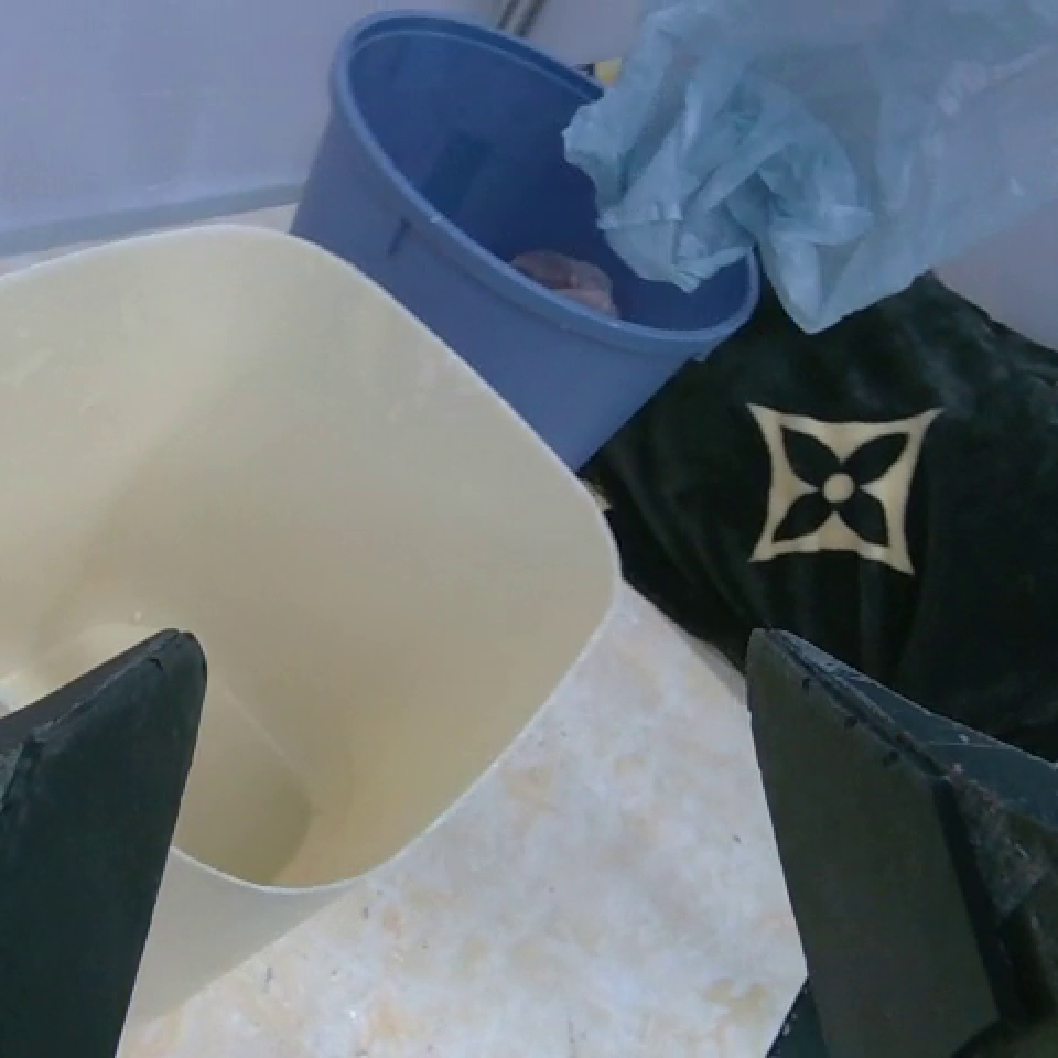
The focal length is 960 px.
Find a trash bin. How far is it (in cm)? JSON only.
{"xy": [430, 115], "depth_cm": 56.4}
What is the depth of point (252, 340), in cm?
38.7
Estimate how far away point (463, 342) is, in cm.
43.3
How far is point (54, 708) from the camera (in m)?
0.11
